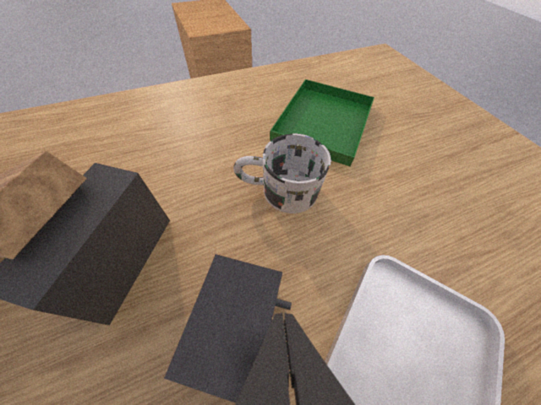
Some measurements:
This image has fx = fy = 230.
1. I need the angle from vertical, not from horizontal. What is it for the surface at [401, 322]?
Approximately 90 deg
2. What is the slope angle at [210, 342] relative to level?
Approximately 0 deg
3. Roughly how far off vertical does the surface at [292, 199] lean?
Approximately 2 deg
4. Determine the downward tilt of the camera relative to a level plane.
Approximately 56 deg
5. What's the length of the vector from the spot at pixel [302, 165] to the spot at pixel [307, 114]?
Approximately 0.13 m
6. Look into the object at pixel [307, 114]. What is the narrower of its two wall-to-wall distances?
Approximately 0.12 m
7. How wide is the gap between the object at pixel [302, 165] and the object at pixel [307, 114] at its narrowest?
Approximately 0.04 m
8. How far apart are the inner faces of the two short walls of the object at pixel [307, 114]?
Approximately 0.15 m
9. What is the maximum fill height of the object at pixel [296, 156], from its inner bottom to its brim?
Approximately 0.06 m
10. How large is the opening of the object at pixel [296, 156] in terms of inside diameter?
Approximately 0.07 m
